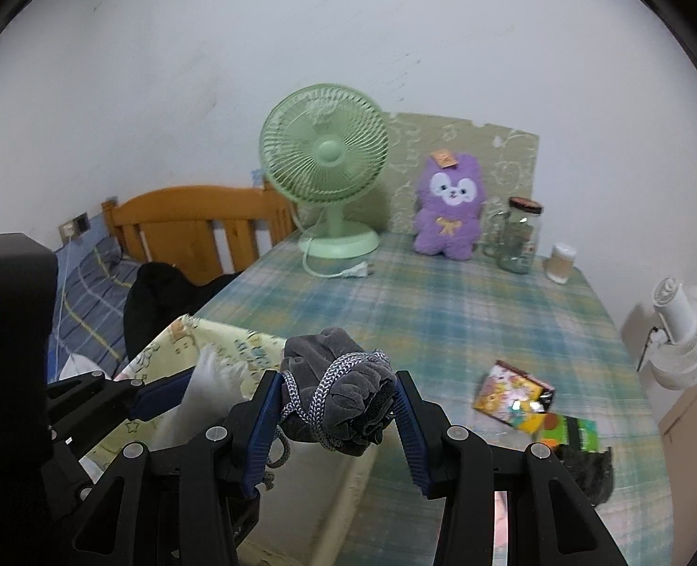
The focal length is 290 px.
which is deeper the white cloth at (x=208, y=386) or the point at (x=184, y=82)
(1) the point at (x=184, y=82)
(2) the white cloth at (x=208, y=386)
(1)
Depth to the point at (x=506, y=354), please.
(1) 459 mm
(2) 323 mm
(2)
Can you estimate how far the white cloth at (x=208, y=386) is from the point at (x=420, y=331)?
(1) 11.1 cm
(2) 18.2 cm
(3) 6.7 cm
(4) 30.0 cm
(4)
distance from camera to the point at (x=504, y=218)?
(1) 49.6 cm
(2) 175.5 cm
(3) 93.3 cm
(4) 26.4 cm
(1)
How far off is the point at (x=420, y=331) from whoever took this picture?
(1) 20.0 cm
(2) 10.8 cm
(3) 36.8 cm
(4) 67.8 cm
(3)
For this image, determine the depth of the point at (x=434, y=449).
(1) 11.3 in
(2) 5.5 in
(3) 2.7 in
(3)
